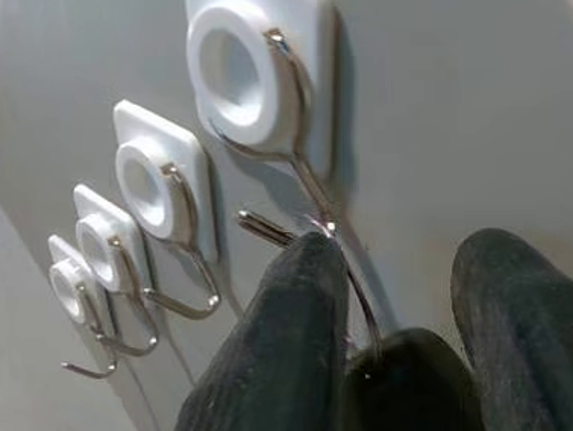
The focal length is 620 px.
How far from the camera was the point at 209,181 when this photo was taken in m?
0.163

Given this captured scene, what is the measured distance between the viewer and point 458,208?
10.5cm

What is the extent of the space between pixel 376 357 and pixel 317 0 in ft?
0.225

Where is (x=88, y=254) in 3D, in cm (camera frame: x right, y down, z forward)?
(-7.1, 1.4, 23.3)

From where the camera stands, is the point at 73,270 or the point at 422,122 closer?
the point at 422,122

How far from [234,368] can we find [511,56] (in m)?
0.059

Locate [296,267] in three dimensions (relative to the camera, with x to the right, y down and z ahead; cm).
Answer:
(0.2, 0.7, 8.8)

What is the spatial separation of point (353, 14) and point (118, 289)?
0.491 ft

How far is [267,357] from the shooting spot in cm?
6.6

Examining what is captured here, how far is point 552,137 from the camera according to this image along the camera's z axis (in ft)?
0.284

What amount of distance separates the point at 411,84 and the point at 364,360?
5.6 cm

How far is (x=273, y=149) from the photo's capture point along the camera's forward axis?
0.126 m

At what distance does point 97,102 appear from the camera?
0.635 ft

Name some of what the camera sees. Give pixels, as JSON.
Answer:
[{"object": "wire hook", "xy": [297, 160]}]

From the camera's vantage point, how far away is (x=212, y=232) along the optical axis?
6.71 inches

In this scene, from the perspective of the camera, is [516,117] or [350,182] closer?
[516,117]

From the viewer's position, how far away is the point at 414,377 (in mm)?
117
